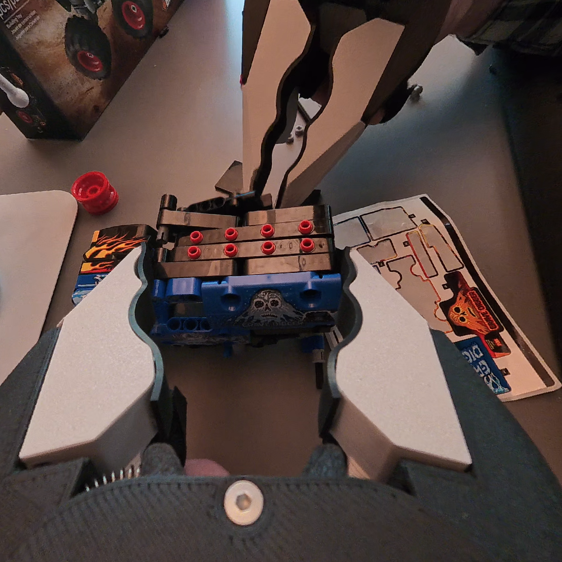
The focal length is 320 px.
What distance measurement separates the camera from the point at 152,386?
0.070m

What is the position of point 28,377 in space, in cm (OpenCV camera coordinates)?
(-5.9, 2.3, 6.8)

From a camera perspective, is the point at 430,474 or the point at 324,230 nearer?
the point at 430,474

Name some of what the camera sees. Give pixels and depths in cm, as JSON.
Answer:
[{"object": "sticker sheet", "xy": [442, 284], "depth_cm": 21.8}, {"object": "small black lego pin", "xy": [241, 193], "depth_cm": 15.7}, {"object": "lego box", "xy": [39, 5], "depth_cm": 23.2}, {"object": "red wheel hub", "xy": [94, 191], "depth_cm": 25.4}]

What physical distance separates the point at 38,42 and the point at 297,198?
0.261 m

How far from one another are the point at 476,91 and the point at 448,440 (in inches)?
12.94

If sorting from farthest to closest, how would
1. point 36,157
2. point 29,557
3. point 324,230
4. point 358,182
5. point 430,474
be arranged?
point 36,157, point 358,182, point 324,230, point 430,474, point 29,557

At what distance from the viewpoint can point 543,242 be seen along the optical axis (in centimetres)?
22.1

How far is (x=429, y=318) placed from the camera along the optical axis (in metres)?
0.209

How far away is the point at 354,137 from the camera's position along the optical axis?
0.163 meters

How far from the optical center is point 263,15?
0.158 metres

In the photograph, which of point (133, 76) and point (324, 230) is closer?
point (324, 230)

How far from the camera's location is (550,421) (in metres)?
0.183

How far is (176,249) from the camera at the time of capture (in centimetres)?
13.7

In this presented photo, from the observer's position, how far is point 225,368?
0.198 m

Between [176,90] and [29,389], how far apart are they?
1.140 feet

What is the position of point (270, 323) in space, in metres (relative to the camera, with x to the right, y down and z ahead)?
(-0.005, 0.019, 0.142)

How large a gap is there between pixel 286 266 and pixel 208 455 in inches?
4.82
